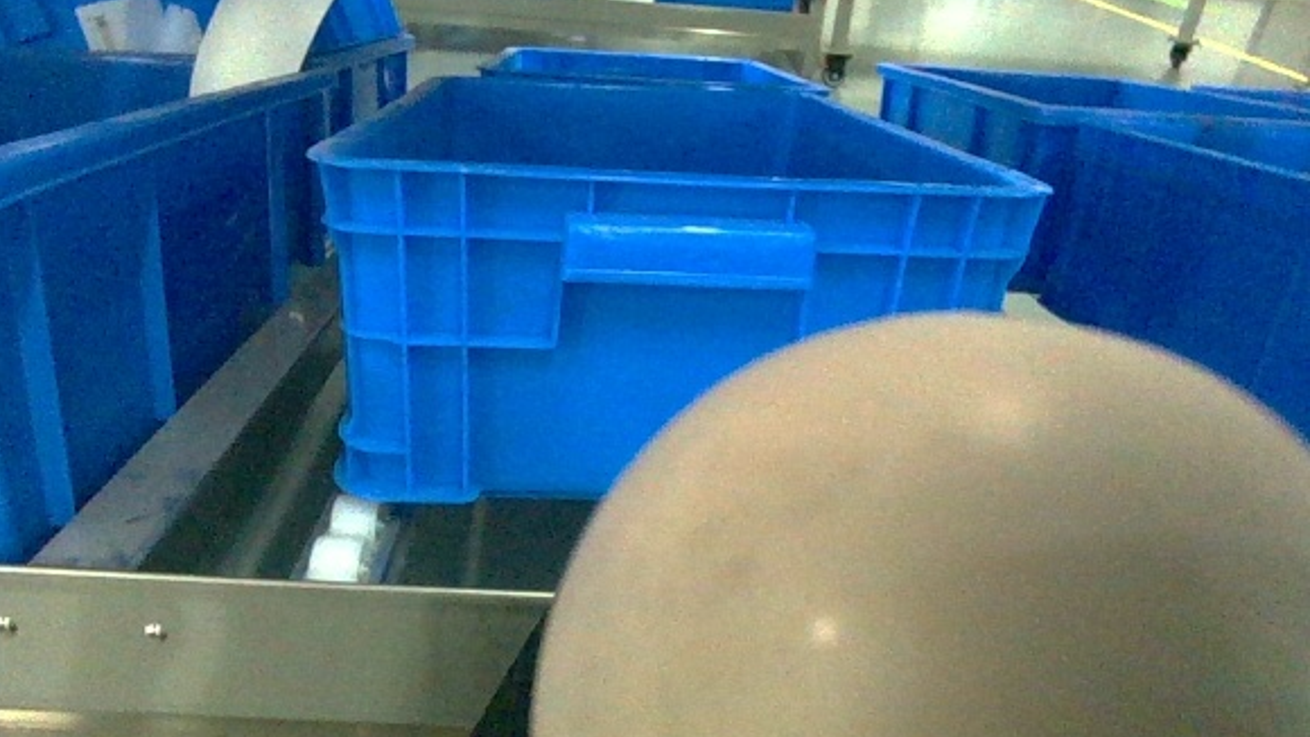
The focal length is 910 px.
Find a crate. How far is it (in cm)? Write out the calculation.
Position in the image: (549, 288)
Edge pixels: (344, 293), (1015, 269)
Size in the image = sqrt((1015 - 344)**2 + (293 - 269)**2) = 671 px
Physical size ~ 29.6 cm
Distance = focal length * physical size / size in the image = 910 * 29.6 / 671 = 40.1 cm
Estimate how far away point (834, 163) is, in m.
0.691
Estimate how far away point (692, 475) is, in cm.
7.8
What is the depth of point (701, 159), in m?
0.784
